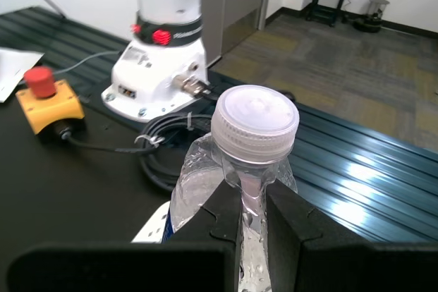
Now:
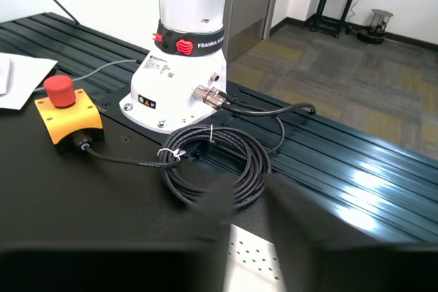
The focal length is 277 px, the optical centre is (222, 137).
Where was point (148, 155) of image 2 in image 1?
[127, 143]
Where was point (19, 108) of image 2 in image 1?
[3, 100]
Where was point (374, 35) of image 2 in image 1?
[370, 24]
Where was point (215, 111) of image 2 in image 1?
[195, 99]
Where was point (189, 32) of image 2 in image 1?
[165, 23]
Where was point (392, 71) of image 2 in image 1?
[388, 60]
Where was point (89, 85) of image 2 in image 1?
[74, 77]
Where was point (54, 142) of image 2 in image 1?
[36, 132]
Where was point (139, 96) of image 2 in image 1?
[119, 86]
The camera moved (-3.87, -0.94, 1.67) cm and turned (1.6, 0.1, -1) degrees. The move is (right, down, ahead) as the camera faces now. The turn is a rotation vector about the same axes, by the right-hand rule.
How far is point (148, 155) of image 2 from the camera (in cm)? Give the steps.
Match in image 1: (127, 143)
Lens distortion: small
Without the rotation = (127, 143) rotated by (-1.6, -0.1, 1) degrees = (126, 149)
Disparity in x = 126 − 148 = -22 px
Pixels from centre = 126 − 222 = -96 px
Depth = (focal length × move right − pixels from centre × move ahead) ÷ disparity = (277 × (-3.87) − (-96) × 1.67) ÷ (-22) = (-1071.99 − (-160.32)) ÷ (-22) = -911.67 ÷ (-22) = 41.4 cm
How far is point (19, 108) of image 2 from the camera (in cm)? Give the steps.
Match in image 1: (3, 100)
Lens distortion: too large to triangulate
Depth by eye ≈ 46.7 cm
